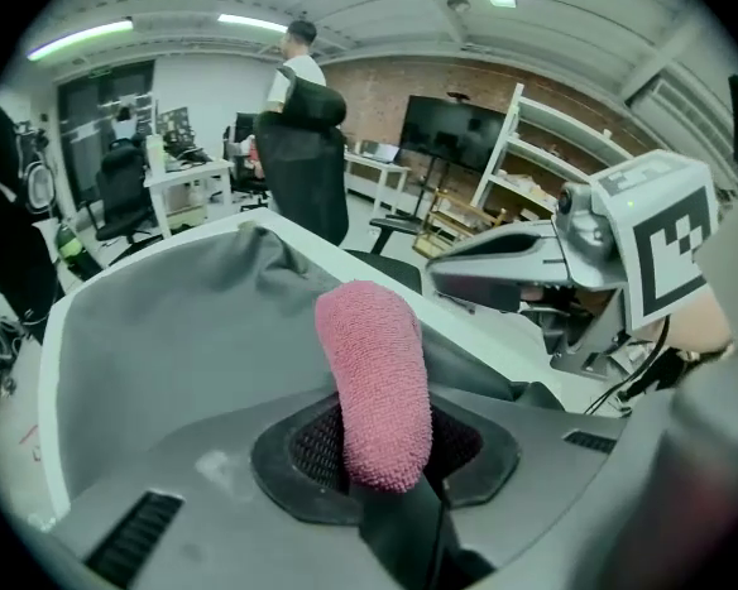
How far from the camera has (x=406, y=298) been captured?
0.317 metres

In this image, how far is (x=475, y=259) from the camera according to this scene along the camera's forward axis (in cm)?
12.5

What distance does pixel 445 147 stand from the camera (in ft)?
5.966

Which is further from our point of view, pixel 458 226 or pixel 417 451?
pixel 458 226

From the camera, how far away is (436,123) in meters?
1.711

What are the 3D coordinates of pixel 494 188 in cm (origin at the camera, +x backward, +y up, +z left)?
(-190.7, 131.8, -154.8)

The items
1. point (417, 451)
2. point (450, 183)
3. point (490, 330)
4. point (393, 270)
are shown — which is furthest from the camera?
point (450, 183)

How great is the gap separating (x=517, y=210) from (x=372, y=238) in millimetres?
1832

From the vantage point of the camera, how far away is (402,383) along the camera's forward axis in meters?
0.068

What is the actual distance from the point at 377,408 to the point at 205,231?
1.688ft

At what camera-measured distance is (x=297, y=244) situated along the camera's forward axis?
0.374 metres

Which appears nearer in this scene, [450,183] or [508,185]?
[508,185]

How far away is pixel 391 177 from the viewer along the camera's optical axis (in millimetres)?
2727

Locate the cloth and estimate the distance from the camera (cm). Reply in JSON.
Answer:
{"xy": [374, 373], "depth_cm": 7.0}

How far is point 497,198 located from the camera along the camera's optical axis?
6.370ft

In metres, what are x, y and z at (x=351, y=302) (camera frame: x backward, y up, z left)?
(-0.096, -0.004, 0.009)

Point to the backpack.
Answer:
[173, 322]

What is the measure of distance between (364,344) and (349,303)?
2.5cm

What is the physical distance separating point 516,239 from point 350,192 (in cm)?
372.9
